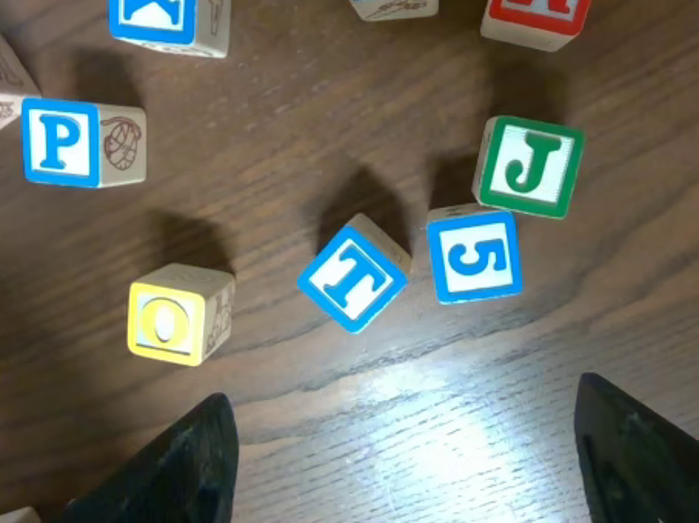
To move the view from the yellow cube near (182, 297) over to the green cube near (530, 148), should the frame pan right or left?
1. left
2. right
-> 2
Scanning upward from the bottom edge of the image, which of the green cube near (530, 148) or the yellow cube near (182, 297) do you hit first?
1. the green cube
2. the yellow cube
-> 2
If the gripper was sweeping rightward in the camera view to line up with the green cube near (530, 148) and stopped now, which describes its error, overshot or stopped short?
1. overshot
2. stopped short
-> 2
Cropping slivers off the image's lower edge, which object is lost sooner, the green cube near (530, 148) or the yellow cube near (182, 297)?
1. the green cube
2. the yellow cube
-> 2
